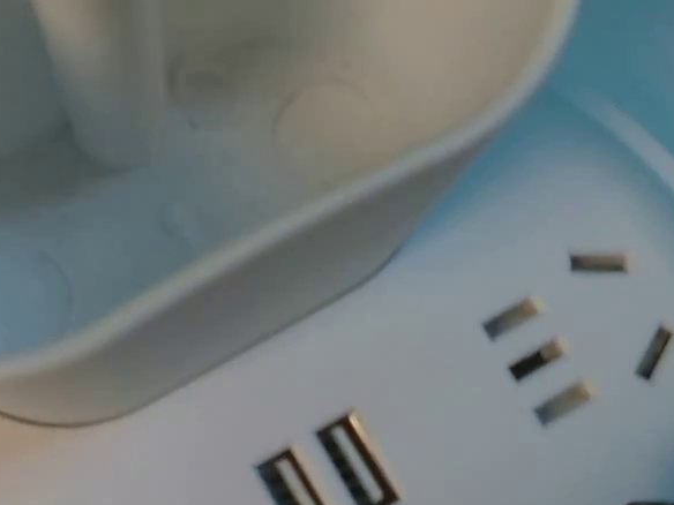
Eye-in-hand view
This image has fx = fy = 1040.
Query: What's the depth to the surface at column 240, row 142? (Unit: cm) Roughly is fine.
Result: about 13 cm
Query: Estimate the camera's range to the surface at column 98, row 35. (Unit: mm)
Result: about 108 mm
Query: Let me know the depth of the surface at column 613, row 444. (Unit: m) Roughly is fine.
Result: about 0.13 m
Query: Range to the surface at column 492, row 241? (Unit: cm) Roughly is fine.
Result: about 13 cm
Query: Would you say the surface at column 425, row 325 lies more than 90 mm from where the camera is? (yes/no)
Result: yes
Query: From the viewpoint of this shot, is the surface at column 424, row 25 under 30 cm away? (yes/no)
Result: yes
